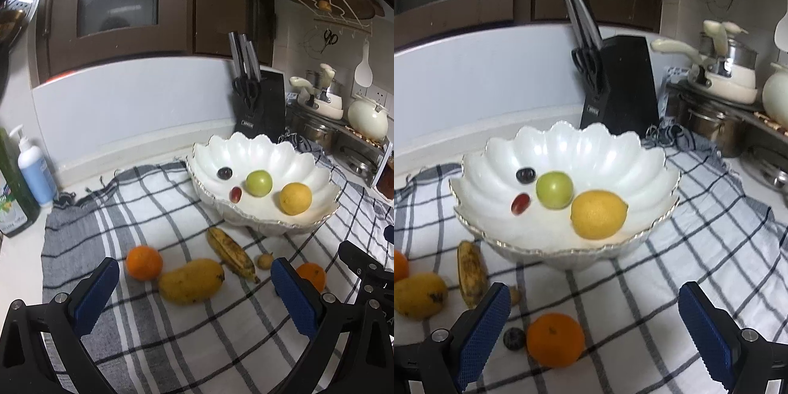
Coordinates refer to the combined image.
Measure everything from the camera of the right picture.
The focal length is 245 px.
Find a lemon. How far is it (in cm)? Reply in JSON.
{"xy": [598, 214], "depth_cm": 25.8}
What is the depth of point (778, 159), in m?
0.46
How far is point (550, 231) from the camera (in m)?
0.29
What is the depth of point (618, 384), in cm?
17.0
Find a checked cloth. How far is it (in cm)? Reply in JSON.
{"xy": [709, 261], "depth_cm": 27.6}
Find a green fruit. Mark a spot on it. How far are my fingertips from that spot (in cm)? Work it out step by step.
Where the fingertips would meet: at (596, 284), depth ~ 12.9 cm
Green fruit: at (554, 189), depth ~ 30.4 cm
Ahead = object depth - fingertip depth = 30.4 - 12.9 = 17.5 cm
Right of the fingertips ~ -5.1 cm
Down from the fingertips ~ -7.0 cm
Total distance = sqrt(ahead**2 + right**2 + down**2) = sqrt(17.5**2 + (-5.1)**2 + (-7.0)**2) = 19.5 cm
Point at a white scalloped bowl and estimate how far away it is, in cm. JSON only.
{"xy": [591, 150], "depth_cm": 39.3}
